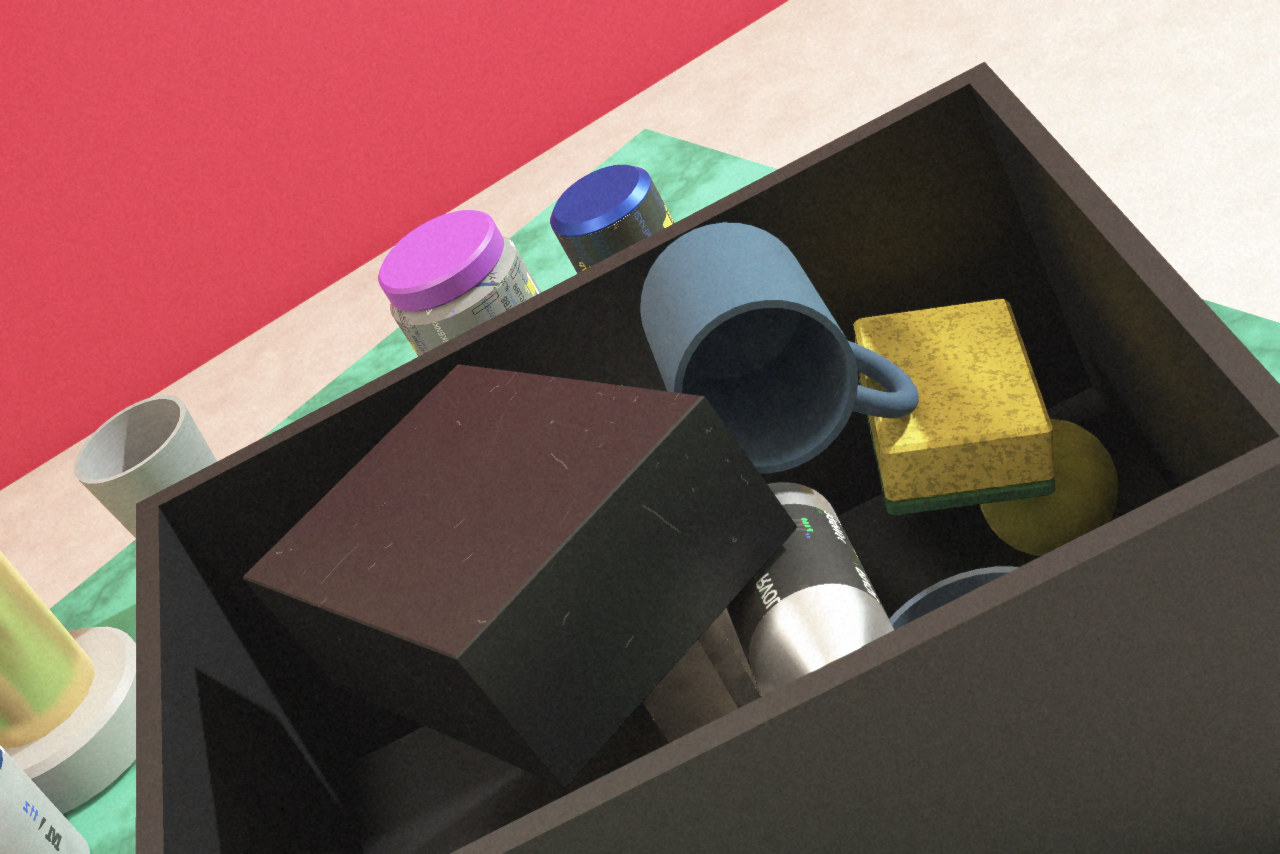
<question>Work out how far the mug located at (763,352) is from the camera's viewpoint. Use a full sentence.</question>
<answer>Measured from the camera, the mug located at (763,352) is 0.861m away.</answer>
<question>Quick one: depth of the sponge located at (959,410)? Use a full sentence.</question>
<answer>The photo places the sponge located at (959,410) at a depth of 0.817m.</answer>
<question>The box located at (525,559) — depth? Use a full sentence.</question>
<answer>Relative to the camera, the box located at (525,559) sits at a depth of 0.698m.</answer>
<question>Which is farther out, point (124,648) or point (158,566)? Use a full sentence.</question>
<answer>Out of point (124,648) and point (158,566), the one further from the camera is point (124,648).</answer>
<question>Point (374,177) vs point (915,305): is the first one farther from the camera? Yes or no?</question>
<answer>yes</answer>
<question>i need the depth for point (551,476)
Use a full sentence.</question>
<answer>From the viewpoint of this photo, point (551,476) is 0.735m away.</answer>
